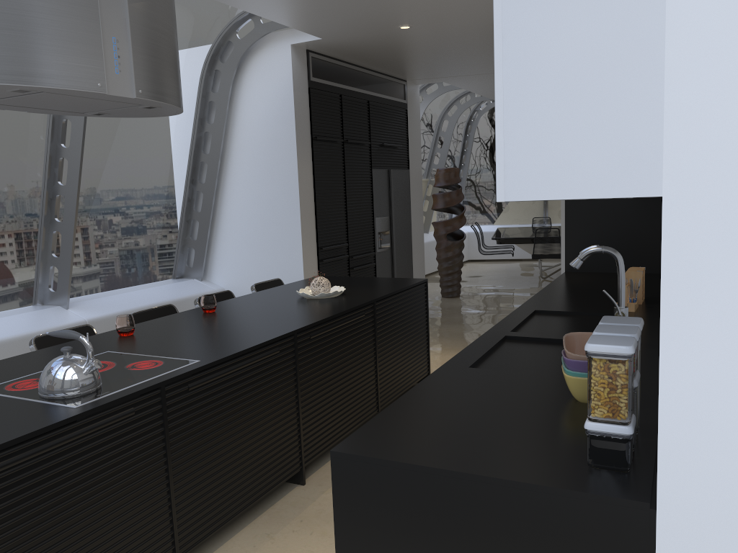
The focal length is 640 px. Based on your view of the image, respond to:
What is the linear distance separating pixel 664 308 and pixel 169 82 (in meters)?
2.10

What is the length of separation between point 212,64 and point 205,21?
499mm

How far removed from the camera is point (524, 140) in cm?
141

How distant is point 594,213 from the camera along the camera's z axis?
4903 millimetres

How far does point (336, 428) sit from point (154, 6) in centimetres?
241

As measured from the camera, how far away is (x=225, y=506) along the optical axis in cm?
286

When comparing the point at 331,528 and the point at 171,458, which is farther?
the point at 331,528

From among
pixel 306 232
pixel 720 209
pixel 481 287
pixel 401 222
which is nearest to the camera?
pixel 720 209

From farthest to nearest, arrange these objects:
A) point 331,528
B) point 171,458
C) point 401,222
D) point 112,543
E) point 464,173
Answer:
point 464,173, point 401,222, point 331,528, point 171,458, point 112,543

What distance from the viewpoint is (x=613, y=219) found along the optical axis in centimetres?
485

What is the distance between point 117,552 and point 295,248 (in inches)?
156

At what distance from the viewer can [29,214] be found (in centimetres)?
498

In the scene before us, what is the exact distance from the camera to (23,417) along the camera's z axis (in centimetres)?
214

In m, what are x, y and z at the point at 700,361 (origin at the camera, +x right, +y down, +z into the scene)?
(0.69, 0.18, 1.33)

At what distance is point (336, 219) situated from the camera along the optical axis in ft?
21.5

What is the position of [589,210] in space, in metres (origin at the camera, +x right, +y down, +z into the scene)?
(1.69, -0.51, 4.92)

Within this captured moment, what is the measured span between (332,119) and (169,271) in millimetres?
2282

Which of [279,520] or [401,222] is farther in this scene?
[401,222]

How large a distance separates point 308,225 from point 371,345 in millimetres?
2244

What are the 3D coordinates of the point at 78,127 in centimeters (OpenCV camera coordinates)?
(-220, -113, 483)

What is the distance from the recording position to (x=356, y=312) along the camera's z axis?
155 inches

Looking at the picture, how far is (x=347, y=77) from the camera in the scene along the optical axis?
7.57 m

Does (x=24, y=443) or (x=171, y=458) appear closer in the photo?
(x=24, y=443)
